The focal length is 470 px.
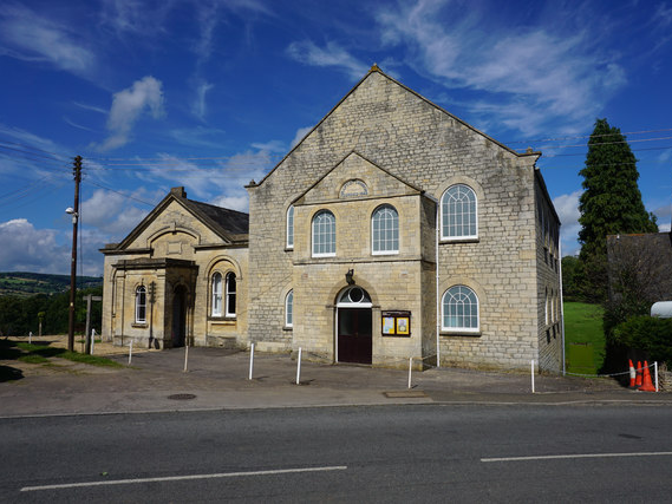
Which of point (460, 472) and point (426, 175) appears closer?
point (460, 472)

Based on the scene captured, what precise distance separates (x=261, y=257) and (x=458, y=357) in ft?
34.0

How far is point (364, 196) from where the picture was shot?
738 inches

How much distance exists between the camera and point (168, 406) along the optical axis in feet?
37.0

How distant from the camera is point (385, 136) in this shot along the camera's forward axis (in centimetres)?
2046

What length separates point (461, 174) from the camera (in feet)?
61.3

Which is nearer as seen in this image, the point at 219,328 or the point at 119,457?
the point at 119,457

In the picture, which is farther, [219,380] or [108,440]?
[219,380]

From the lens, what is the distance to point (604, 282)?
35828 millimetres

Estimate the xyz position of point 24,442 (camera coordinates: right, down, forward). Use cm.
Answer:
(-548, 334, 838)

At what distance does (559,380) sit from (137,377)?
558 inches

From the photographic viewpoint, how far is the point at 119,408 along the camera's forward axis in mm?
10999

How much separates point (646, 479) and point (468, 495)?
273 cm

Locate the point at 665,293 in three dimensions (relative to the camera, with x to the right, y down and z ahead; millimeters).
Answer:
(19296, 2413, 26882)

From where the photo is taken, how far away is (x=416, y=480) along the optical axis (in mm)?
6395

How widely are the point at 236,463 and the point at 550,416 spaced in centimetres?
728

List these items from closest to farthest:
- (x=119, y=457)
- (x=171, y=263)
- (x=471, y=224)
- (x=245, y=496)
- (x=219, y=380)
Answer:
(x=245, y=496) < (x=119, y=457) < (x=219, y=380) < (x=471, y=224) < (x=171, y=263)

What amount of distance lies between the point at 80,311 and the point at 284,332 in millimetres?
43077

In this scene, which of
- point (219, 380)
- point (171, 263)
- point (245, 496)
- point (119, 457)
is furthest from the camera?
point (171, 263)

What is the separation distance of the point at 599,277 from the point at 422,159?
24.4 m

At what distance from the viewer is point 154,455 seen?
7566 mm

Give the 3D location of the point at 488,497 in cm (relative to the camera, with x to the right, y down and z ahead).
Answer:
(192, 309, 583)

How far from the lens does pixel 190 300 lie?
2585cm
